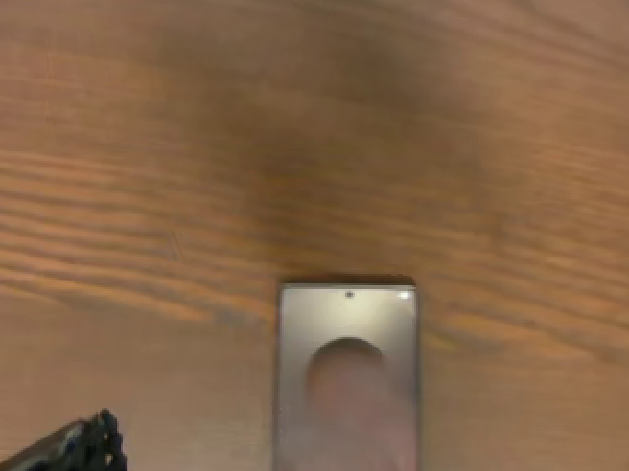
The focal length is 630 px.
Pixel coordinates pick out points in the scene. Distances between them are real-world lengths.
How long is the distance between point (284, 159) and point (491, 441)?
0.657 ft

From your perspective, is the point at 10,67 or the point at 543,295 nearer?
the point at 543,295

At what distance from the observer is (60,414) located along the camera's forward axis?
33.6 centimetres

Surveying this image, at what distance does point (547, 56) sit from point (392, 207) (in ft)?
0.496

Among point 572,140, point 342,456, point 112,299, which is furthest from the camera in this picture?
point 572,140

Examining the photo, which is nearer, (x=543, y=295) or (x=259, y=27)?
(x=543, y=295)

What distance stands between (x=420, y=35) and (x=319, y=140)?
9.9 cm

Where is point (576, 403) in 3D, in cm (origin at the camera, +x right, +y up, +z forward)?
(15.1, -9.8, 34.1)

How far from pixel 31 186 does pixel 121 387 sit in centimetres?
12.1

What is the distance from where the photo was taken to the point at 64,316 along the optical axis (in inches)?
13.74

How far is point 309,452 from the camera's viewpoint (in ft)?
1.067

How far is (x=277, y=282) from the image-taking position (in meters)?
0.356

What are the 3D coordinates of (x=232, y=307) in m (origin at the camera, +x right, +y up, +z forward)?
(-0.043, -0.039, 0.352)

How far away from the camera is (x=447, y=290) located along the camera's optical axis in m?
0.356

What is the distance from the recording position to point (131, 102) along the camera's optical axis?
1.245 feet

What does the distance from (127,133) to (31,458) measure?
0.311 m

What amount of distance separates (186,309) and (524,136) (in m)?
0.227

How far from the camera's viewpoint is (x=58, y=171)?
0.369 meters

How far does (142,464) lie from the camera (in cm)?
33.1

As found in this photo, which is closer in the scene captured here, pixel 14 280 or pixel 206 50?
pixel 14 280

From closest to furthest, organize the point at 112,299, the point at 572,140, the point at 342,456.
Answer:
1. the point at 342,456
2. the point at 112,299
3. the point at 572,140

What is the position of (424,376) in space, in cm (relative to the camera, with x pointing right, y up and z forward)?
(6.2, -7.9, 34.4)

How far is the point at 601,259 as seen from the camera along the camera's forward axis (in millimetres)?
362
